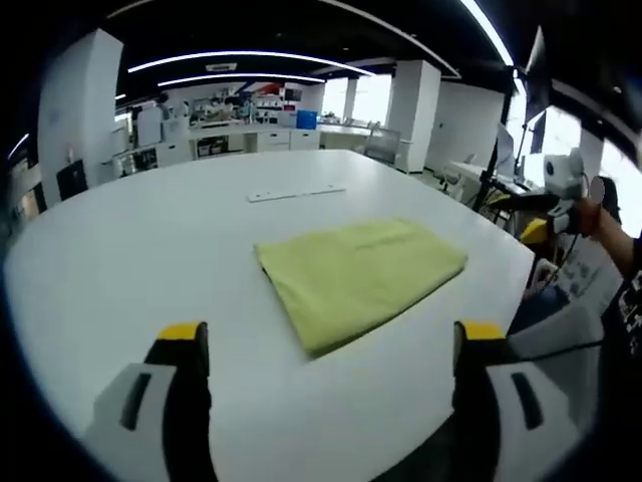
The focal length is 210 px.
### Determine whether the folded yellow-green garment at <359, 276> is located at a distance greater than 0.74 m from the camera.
no

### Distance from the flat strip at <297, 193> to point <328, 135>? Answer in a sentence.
As the crow flies, point <328, 135> to the flat strip at <297, 193> is 2.572 m.

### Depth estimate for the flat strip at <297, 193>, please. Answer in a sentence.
The z-distance from the camera to the flat strip at <297, 193> is 0.579 m.

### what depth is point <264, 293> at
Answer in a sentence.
Along the camera's viewing axis, point <264, 293> is 0.276 m out.

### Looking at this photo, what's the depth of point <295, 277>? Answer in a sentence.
The camera depth at point <295, 277> is 0.306 m.

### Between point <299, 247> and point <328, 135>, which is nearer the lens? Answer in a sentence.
Of the two, point <328, 135> and point <299, 247>, the one nearest the camera is point <299, 247>.

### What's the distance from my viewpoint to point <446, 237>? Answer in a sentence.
The z-distance from the camera to point <446, 237> is 0.472 m.

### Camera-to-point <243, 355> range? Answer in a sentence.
From the lens, point <243, 355> is about 0.194 m away.

